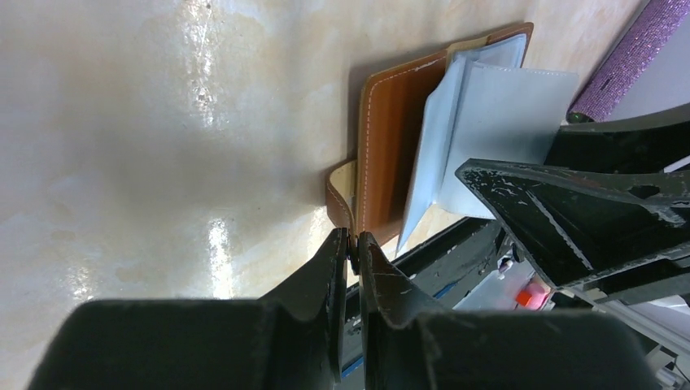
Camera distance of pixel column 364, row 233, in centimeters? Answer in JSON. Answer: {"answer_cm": 14.3}
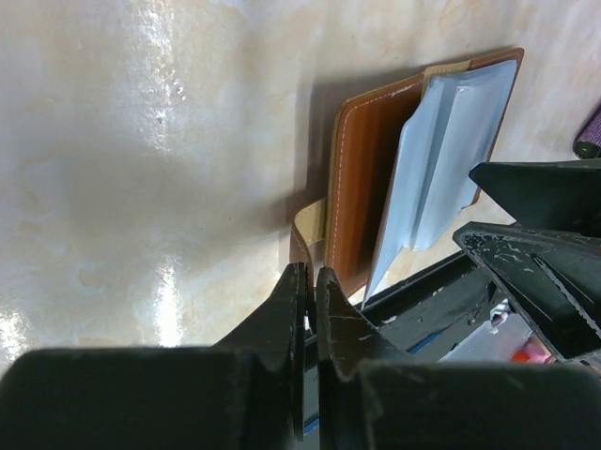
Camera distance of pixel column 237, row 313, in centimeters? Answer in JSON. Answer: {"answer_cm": 17.8}
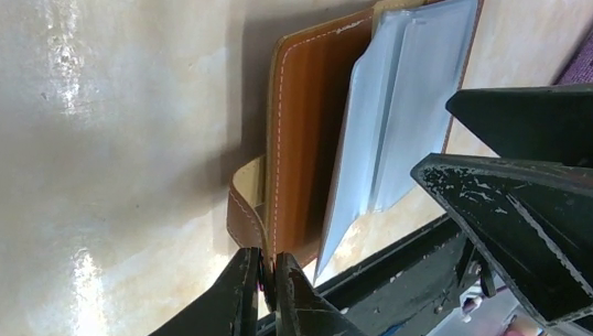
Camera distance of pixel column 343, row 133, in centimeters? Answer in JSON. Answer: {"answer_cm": 18.6}
